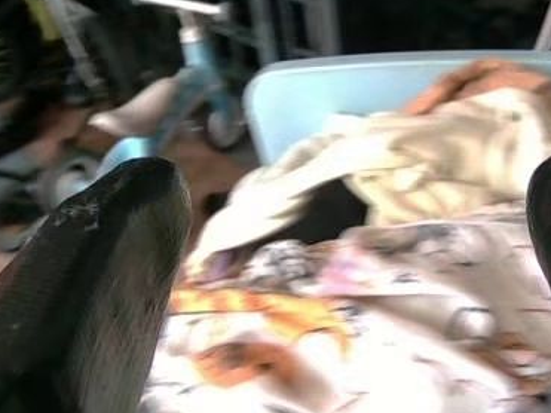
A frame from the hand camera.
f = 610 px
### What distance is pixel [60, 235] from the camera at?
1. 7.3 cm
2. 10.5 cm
1. 7.3 cm

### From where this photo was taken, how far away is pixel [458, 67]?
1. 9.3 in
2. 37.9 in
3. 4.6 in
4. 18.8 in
4. 18.8 in

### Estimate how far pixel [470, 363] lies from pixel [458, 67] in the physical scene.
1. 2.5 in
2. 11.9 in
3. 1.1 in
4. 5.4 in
2. 11.9 in

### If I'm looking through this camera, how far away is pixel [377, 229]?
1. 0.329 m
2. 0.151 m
1. 0.329 m

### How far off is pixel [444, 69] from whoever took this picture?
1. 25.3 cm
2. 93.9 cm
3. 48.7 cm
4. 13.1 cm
3. 48.7 cm

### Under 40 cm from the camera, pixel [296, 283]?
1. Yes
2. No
1. Yes

